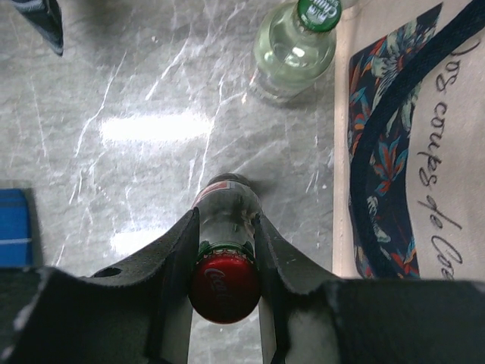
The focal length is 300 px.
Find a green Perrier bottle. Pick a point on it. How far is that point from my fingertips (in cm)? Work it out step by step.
Where the fingertips would meet: at (229, 219), depth ≈ 14.9 cm
Green Perrier bottle: at (295, 42), depth ≈ 19.4 cm
Ahead = object depth - fingertip depth = 19.4 - 14.9 = 4.5 cm
Right of the fingertips ≈ 4.2 cm
Down from the fingertips ≈ -11.1 cm
Distance = sqrt(ahead^2 + right^2 + down^2) = sqrt(4.5^2 + 4.2^2 + (-11.1)^2) = 12.7 cm
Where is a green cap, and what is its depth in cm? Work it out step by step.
Pixel: (319, 14)
Opposite edges: (299, 16), (340, 16)
Apparent span = 340 - 299 = 41 px
True span ≈ 2.4 cm
Depth = focal length * true span / apparent span = 300 * 2.4 / 41 = 17.6 cm
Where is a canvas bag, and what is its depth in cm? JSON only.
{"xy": [410, 189], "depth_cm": 19.5}
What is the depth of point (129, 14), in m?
0.324
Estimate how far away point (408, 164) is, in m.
0.196
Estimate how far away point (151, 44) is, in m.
0.329
